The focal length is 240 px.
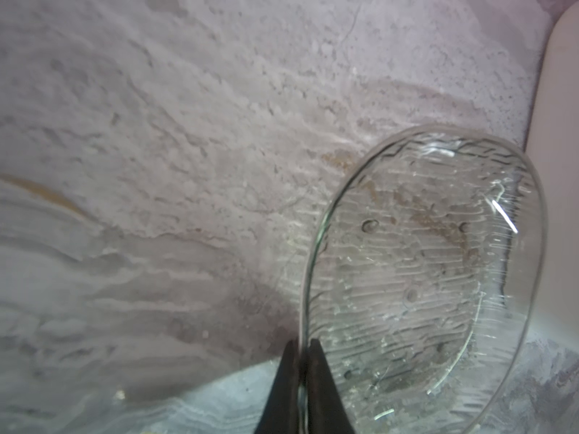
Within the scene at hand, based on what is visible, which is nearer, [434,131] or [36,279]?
[36,279]

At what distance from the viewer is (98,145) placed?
0.226ft

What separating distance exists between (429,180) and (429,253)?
0.035 metres

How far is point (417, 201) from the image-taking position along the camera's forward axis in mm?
112

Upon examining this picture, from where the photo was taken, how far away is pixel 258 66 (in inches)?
3.10

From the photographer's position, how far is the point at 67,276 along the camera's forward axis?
7.2 cm

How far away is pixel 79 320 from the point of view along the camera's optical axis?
0.075m

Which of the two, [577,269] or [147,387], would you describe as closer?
[147,387]

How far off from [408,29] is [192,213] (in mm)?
108

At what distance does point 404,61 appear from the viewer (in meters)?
0.097

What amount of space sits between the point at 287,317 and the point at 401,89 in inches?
3.93

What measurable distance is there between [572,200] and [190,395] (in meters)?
0.193

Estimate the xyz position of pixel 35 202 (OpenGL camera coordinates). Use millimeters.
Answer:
(-65, 3, -67)

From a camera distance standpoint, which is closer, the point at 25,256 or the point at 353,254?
the point at 25,256

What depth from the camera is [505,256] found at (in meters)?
0.145

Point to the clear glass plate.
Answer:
(421, 263)

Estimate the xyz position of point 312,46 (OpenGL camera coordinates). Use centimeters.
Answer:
(0.8, 5.5, -8.4)

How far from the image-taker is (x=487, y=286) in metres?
0.144
